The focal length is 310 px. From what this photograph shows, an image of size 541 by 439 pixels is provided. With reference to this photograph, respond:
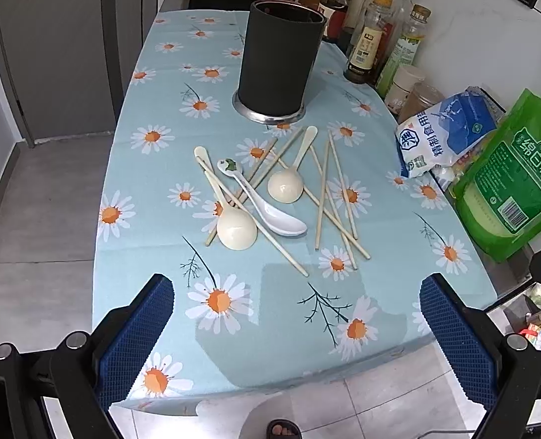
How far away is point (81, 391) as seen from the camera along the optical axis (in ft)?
0.175

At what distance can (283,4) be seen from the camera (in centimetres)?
37.9

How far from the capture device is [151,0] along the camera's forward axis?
1.014 metres

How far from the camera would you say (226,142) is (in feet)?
1.344

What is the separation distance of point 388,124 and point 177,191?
0.377 m

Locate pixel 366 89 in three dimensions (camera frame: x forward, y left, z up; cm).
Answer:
(56.1, -19.2, 26.4)

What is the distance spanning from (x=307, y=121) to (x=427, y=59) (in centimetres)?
28.4

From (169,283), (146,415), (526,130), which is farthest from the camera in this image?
(146,415)

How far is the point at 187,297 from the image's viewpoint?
0.922 ft

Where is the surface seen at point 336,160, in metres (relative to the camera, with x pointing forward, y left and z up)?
(0.416, -0.092, 0.082)

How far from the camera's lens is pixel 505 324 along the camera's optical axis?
3.901ft

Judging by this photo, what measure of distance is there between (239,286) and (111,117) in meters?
1.604

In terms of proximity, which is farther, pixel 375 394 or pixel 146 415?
pixel 375 394

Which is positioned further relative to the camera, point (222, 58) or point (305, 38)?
point (222, 58)

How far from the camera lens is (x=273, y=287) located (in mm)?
301

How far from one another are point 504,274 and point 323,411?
2.970 ft

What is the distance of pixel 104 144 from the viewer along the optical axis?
156.2 cm

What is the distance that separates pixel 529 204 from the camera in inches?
11.45

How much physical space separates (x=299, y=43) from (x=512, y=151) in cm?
31.9

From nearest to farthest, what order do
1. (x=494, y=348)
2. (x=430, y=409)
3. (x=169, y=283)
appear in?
(x=494, y=348)
(x=169, y=283)
(x=430, y=409)

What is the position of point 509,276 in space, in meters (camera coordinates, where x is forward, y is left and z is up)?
(0.342, -0.344, -0.093)

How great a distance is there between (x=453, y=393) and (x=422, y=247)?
1.198 meters
